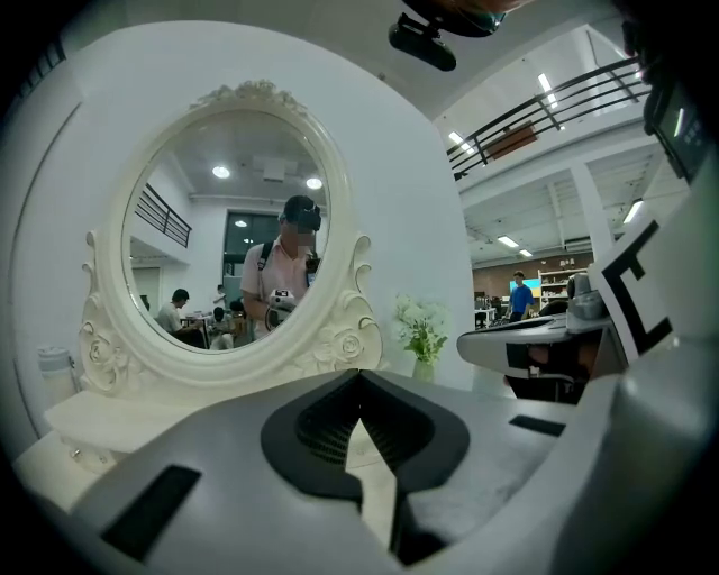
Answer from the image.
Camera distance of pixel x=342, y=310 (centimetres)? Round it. 33 centimetres
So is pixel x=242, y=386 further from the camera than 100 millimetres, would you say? yes
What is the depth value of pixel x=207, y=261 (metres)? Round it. 0.26 metres
